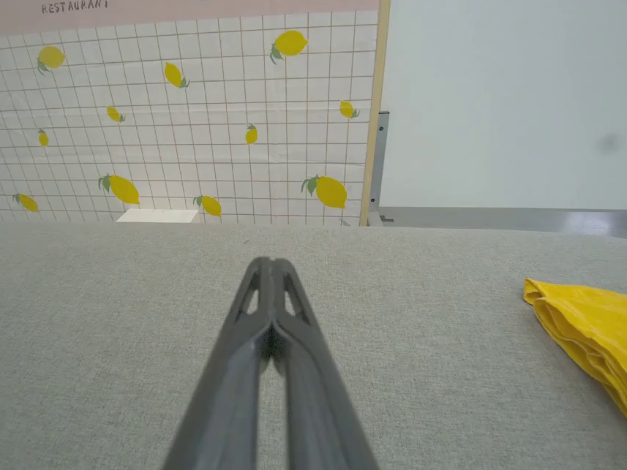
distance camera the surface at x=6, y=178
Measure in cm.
The camera is 97.7 cm from the surface at x=6, y=178.
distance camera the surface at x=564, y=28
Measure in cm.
The camera is 95.3 cm from the surface at x=564, y=28.
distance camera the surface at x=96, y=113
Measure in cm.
The camera is 88.0 cm from the surface at x=96, y=113.
